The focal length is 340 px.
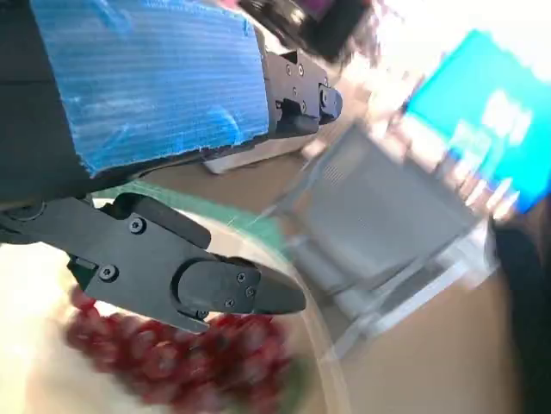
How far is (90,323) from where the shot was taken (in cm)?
21.7

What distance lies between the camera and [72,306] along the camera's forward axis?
227 mm

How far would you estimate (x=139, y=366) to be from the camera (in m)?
0.206

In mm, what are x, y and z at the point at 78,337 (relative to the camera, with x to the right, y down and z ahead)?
(-125, 82, 214)

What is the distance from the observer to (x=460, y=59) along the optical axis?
1078 mm

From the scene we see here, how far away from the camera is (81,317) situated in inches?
8.59

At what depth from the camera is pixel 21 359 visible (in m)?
0.196

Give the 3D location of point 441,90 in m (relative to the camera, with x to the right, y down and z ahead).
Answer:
(0.556, -0.393, 1.116)

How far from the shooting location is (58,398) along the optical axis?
0.631ft

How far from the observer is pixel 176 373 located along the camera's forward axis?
0.204 metres

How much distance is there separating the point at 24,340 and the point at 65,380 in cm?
3.5
